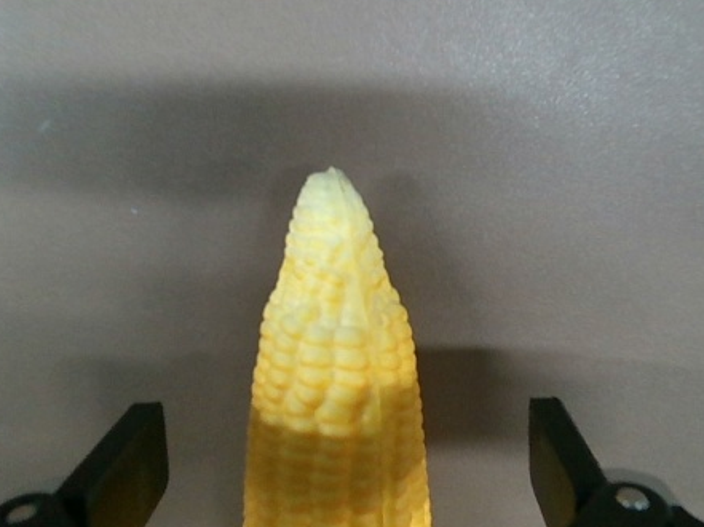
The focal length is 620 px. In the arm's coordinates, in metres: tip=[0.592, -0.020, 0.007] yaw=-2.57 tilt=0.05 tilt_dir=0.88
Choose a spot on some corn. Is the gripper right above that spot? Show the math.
Corn: pixel (339, 355)
Going straight down, the gripper lands at: (349, 407)
Offset right in the picture ≈ 0.002 m
Offset up in the picture ≈ 0.026 m
Picture right, in the arm's axes = (cos(yaw), sin(yaw)) = (cos(-2.57), sin(-2.57)) = (-0.841, -0.541)
Picture up, in the arm's axes = (-sin(yaw), cos(yaw)) = (0.541, -0.841)
Move = offset right × picture right + offset up × picture up = 0.002 × (-0.841, -0.541) + 0.026 × (0.541, -0.841) = (0.012, -0.023) m
New position = tip + move = (0.592, -0.020) + (0.012, -0.023) = (0.604, -0.043) m
Length of the move = √(0.012² + (-0.023)²) = 0.026 m
Lined up (within 0.02 m)? 0.026 ≥ 0.02, so no
